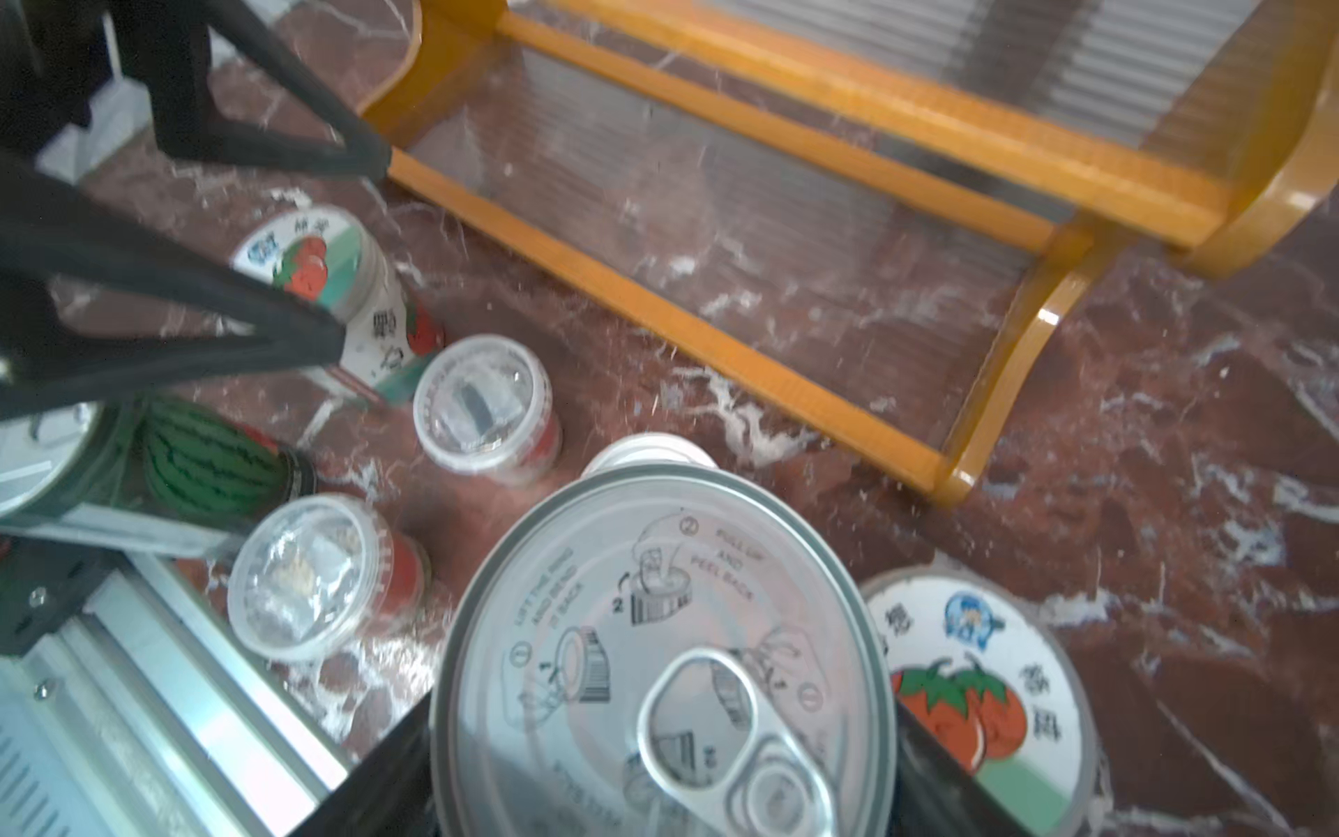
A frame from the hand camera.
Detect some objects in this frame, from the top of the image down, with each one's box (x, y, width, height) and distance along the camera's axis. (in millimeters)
small clear-lid plastic cup: [414, 335, 147, 151], 243 mm
watermelon print can: [139, 396, 178, 129], 231 mm
small clear-lid plastic cup: [227, 494, 201, 168], 218 mm

